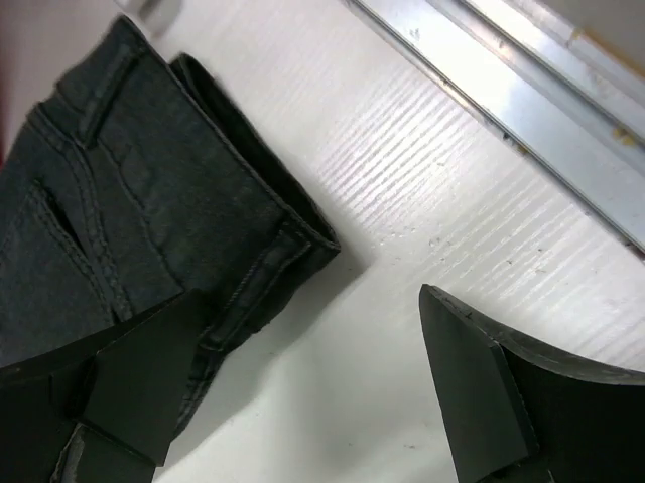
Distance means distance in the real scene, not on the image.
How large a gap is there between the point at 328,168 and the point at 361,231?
34 millimetres

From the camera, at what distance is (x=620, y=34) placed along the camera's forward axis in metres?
0.150

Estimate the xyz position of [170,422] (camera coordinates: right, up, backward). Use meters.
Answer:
(-0.046, -0.053, -0.118)

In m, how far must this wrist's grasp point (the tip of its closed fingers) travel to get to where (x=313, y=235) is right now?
0.022

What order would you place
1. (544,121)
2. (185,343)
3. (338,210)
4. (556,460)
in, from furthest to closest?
(338,210) → (544,121) → (185,343) → (556,460)

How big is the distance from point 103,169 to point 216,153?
71 millimetres

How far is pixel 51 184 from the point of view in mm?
217

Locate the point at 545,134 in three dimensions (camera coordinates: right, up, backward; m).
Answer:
(0.087, 0.044, -0.156)

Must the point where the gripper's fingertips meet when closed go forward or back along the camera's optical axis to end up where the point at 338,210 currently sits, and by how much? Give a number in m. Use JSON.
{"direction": "forward", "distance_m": 0.037}

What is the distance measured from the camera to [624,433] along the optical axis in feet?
0.171

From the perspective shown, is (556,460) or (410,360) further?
(410,360)

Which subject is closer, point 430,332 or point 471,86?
point 430,332

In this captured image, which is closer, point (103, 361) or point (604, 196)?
point (103, 361)

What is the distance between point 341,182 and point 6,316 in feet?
0.715

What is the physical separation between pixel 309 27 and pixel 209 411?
0.206 m

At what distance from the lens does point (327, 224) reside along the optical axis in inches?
7.16

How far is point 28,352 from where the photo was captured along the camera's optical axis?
8.98 inches

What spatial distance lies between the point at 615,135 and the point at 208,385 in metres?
0.199

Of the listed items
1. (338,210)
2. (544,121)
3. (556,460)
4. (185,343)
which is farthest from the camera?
(338,210)

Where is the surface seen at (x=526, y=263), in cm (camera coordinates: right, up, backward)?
(7.9, -0.7, -15.4)

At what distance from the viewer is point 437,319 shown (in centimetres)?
12.8

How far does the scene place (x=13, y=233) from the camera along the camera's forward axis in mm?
231

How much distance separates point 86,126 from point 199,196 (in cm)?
8.2

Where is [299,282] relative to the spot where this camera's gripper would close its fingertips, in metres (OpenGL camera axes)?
(-0.005, 0.004, -0.017)

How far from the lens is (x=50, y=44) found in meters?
0.272

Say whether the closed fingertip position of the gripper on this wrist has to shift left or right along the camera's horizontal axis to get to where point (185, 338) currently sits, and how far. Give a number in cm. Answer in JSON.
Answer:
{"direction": "left", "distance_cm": 4.1}

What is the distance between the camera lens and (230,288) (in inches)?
6.11
